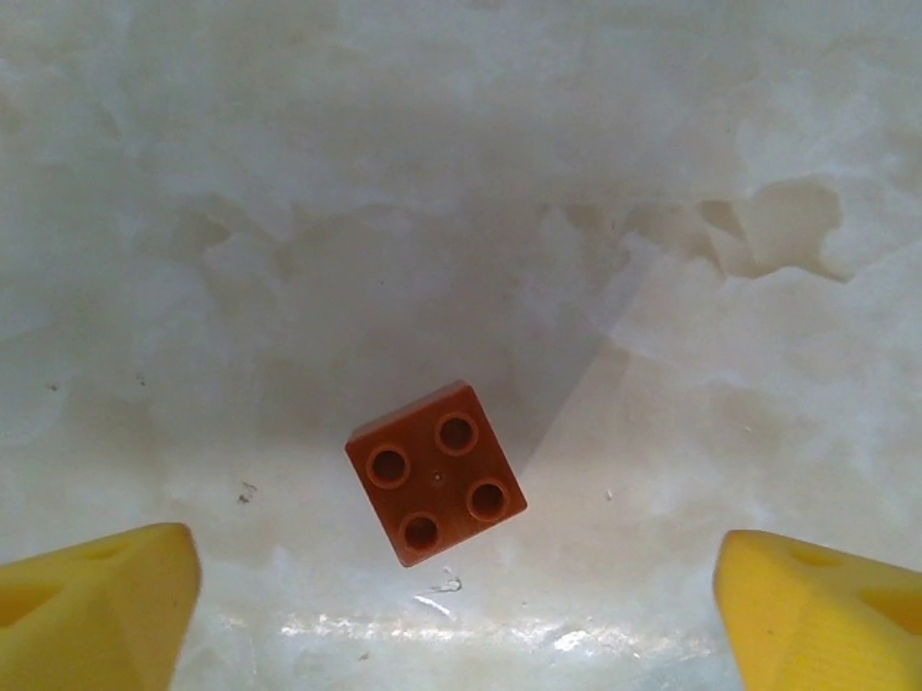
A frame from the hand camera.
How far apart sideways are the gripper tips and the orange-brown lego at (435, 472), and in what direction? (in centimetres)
In the left-right direction, the orange-brown lego at (435, 472) is displaced from the claw by 0.5 centimetres left.

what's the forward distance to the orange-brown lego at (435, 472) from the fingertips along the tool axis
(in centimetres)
Along the gripper's pointing direction, the orange-brown lego at (435, 472) lies ahead of the fingertips by 3.2 centimetres.

